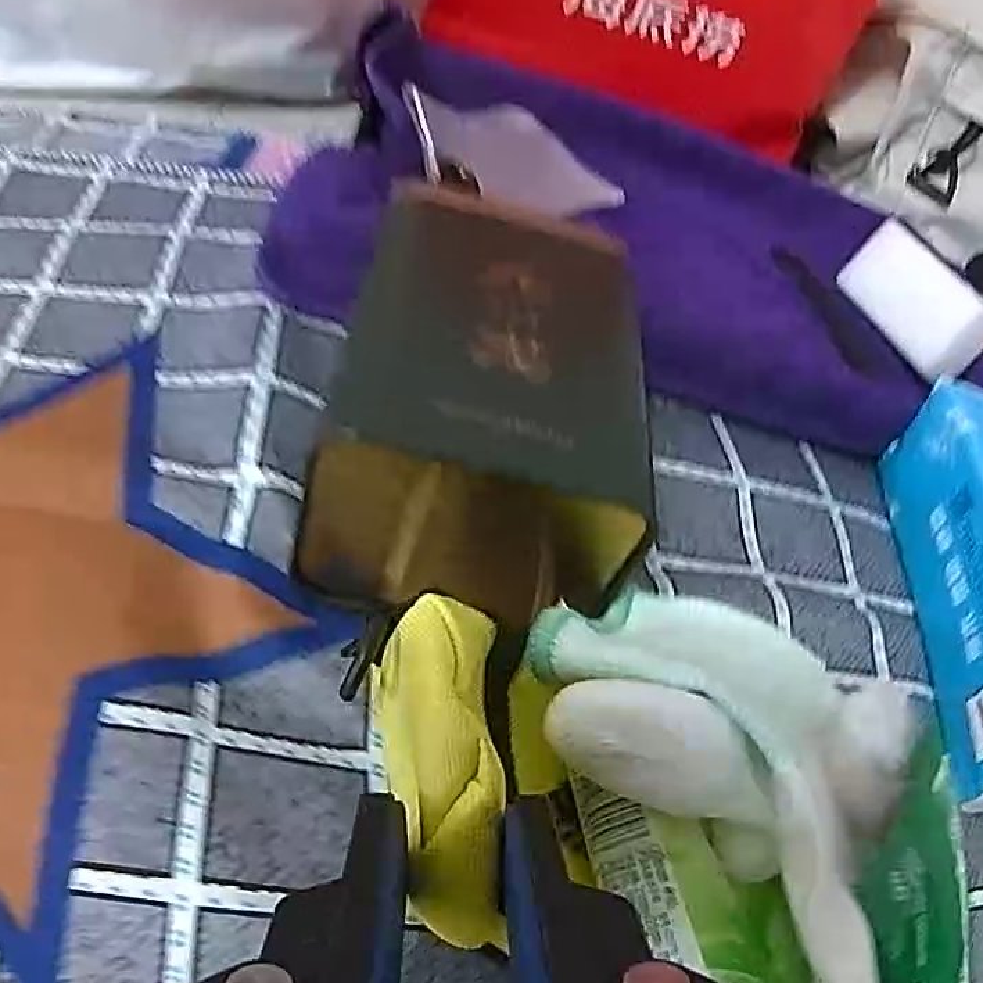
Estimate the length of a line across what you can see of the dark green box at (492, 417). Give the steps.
Physical size ≈ 7.4 cm
Endpoints: (336, 382), (649, 454)
Apparent size = √((649 − 336)² + (454 − 382)²) = 321 px
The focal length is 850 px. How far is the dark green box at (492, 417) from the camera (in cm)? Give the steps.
Depth = focal length × physical size / apparent size = 850 × 7.4 / 321 = 19.6 cm
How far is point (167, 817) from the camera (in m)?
0.177
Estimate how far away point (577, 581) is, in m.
0.207
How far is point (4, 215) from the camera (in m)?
0.272
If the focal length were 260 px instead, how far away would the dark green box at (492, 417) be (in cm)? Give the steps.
Depth = focal length × physical size / apparent size = 260 × 7.4 / 321 = 6.0 cm
